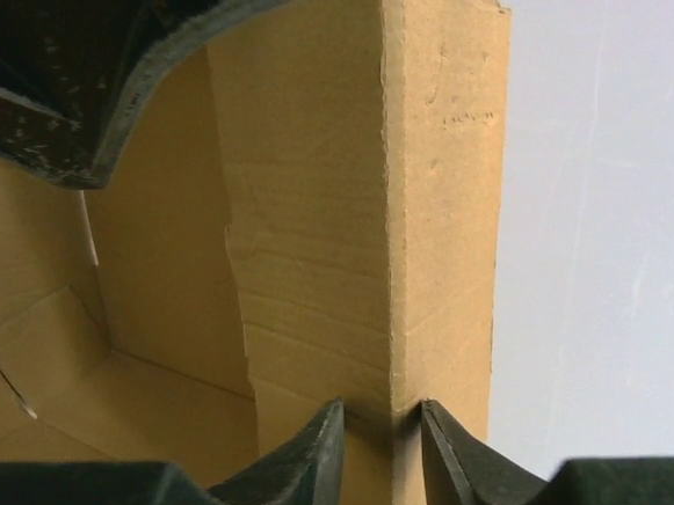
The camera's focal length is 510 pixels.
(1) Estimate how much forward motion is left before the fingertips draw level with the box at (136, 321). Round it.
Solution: Close to 12 cm.
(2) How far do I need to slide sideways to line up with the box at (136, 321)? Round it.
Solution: Should be 16 cm left.
